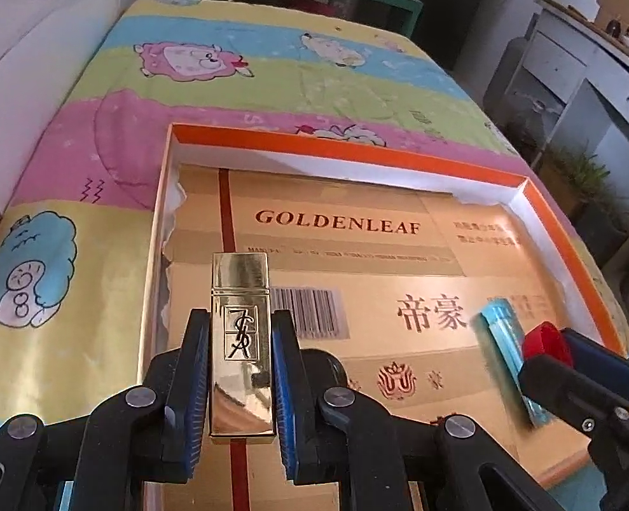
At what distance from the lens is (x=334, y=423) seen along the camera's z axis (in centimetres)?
8.0

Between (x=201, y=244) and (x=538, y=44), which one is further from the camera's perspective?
(x=538, y=44)

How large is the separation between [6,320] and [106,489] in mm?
138

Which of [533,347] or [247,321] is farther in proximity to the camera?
[533,347]

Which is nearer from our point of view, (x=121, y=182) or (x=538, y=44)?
(x=121, y=182)

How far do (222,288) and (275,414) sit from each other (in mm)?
43

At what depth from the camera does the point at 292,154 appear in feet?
0.817

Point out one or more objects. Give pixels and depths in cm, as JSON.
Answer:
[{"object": "orange-rimmed tray", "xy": [346, 150], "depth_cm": 25.7}, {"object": "red cap", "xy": [545, 342], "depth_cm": 14.7}, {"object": "gold rectangular case", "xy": [240, 344], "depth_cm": 11.4}]

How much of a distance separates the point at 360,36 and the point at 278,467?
1.980 ft

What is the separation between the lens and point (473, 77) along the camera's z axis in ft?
7.111

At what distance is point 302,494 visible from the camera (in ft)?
0.460

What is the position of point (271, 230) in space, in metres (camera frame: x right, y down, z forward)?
(-0.024, -0.014, 0.223)

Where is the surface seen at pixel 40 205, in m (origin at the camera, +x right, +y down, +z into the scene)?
(-0.157, -0.027, 0.186)

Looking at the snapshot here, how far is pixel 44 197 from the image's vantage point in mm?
191

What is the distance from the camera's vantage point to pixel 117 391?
0.142 m

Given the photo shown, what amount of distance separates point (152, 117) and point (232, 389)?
0.766 ft

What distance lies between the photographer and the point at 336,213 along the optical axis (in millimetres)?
250

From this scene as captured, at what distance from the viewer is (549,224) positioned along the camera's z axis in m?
0.289
